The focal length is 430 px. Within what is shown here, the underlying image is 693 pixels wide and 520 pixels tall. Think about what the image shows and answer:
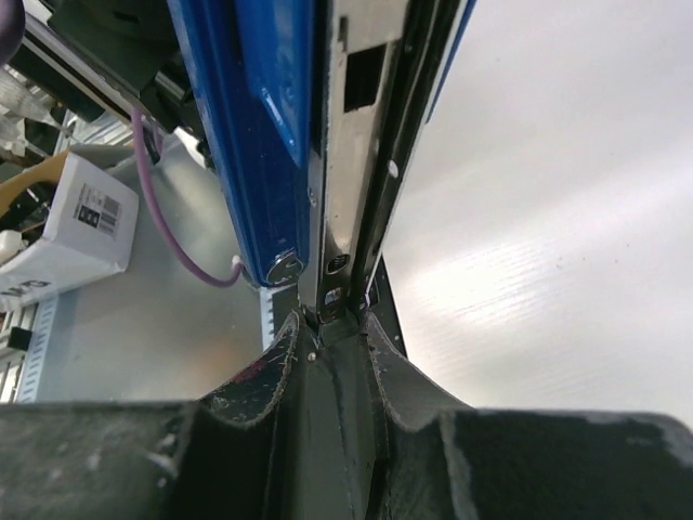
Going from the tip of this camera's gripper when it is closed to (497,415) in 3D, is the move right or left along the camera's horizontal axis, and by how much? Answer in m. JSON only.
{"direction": "right", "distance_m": 0.016}

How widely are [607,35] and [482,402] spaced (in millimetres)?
334

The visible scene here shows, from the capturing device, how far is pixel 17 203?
1.825 feet

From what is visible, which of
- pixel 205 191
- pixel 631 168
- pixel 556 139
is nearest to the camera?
pixel 631 168

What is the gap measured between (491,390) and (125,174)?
59.9 centimetres

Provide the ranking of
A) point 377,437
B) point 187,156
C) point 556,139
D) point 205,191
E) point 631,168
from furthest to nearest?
point 187,156 > point 205,191 > point 556,139 > point 631,168 > point 377,437

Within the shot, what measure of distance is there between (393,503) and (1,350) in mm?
681

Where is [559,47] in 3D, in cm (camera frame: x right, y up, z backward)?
(19.5, 19.9, -38.5)

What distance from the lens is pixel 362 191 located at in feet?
0.272

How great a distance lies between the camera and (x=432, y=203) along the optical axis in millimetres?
377

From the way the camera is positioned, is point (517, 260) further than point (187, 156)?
No

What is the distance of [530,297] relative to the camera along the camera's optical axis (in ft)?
0.998

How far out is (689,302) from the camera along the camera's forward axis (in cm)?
25.9

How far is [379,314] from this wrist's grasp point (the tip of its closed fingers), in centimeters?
20.8

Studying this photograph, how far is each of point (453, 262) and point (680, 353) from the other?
156 millimetres

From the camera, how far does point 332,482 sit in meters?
0.309

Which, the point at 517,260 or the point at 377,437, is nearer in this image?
the point at 377,437

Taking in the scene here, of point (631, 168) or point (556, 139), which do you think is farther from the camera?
point (556, 139)

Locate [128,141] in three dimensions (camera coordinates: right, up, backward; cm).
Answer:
(-35.8, 20.0, -69.0)

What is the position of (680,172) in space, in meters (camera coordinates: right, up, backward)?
(0.233, 0.063, -0.293)

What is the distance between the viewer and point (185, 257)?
31.5cm

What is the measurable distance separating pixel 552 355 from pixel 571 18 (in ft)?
1.049

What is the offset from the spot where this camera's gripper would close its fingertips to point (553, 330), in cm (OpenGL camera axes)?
(14.5, -2.6, -13.9)

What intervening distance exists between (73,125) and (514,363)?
2.991ft

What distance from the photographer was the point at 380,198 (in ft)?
0.278

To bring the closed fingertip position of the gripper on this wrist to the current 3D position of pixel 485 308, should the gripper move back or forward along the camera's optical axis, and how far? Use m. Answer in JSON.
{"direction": "forward", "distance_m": 0.167}

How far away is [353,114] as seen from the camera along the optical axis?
0.064 metres
